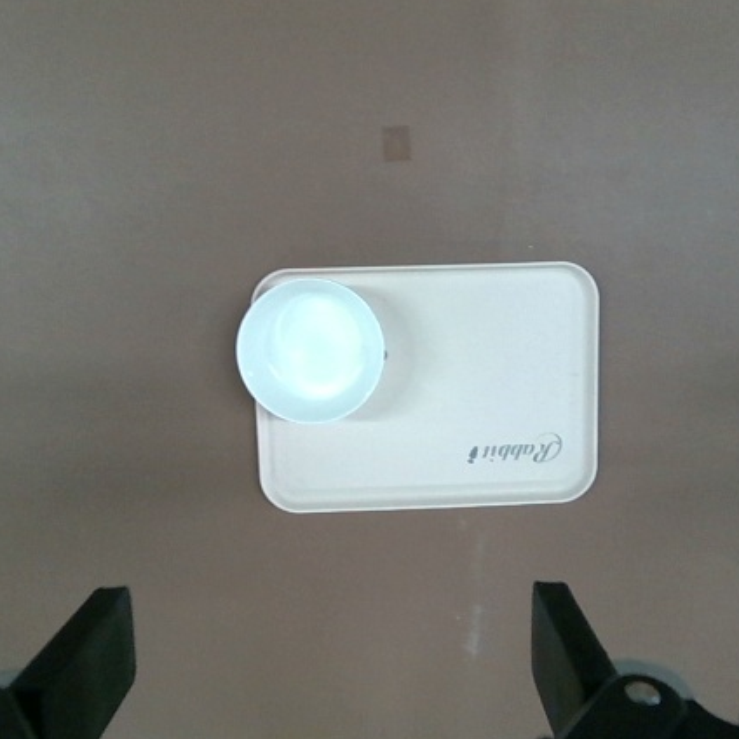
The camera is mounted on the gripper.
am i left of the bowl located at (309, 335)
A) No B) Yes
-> A) No
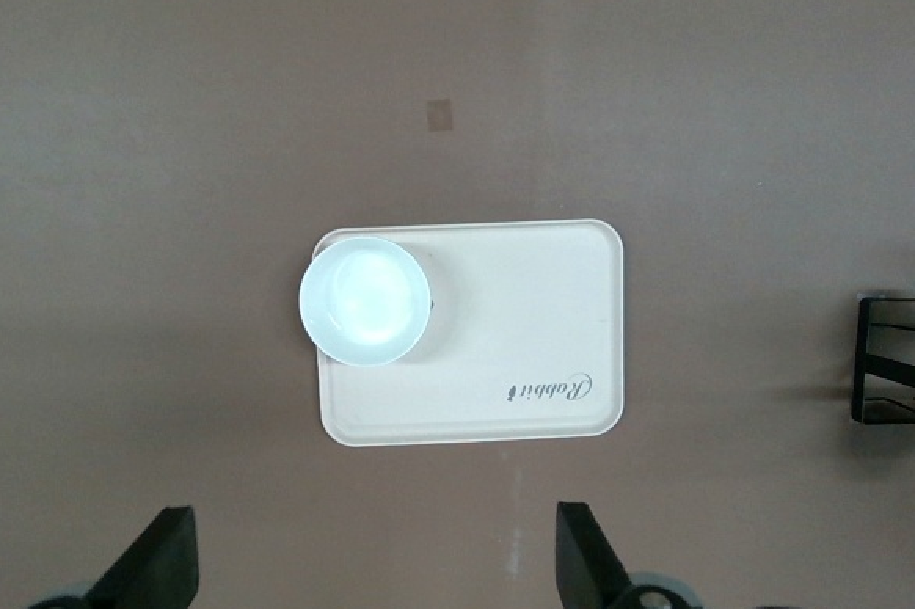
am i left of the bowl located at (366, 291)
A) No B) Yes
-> A) No
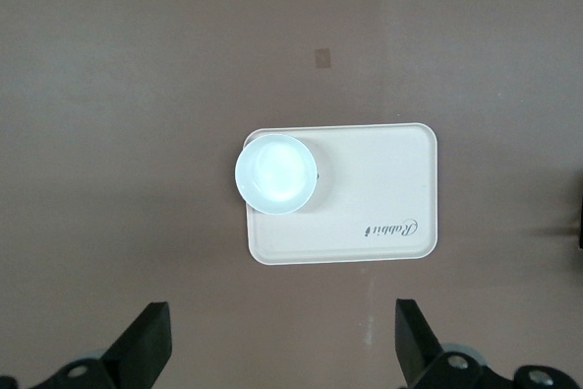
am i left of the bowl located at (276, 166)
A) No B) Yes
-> A) No
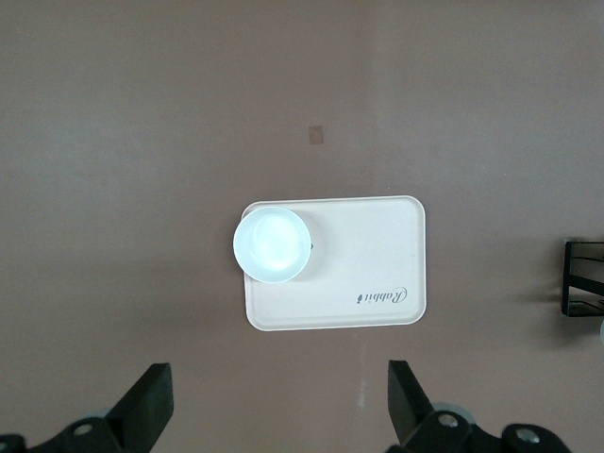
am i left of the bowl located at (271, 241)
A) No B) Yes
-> A) No
